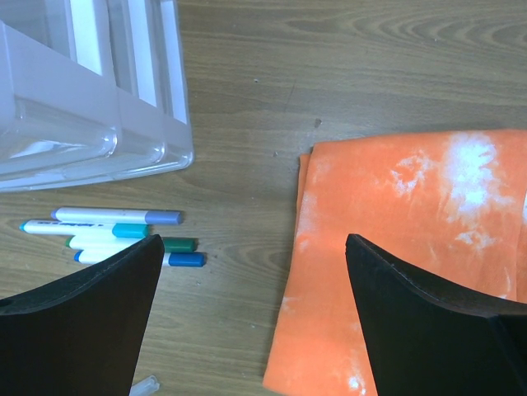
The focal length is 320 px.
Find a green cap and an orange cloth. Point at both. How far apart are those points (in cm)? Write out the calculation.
Green cap: pixel (121, 230), depth ≈ 29.6 cm
Orange cloth: pixel (438, 198), depth ≈ 24.9 cm
Offset in the image plane ≈ 26.8 cm
Depth offset = 29.6 - 24.9 = 4.7 cm
Distance = sqrt(offset in the image plane^2 + depth offset^2) = sqrt(26.8^2 + 4.7^2) = 27.2 cm
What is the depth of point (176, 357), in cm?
30.9
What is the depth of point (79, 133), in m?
0.14
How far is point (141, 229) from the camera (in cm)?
29.5
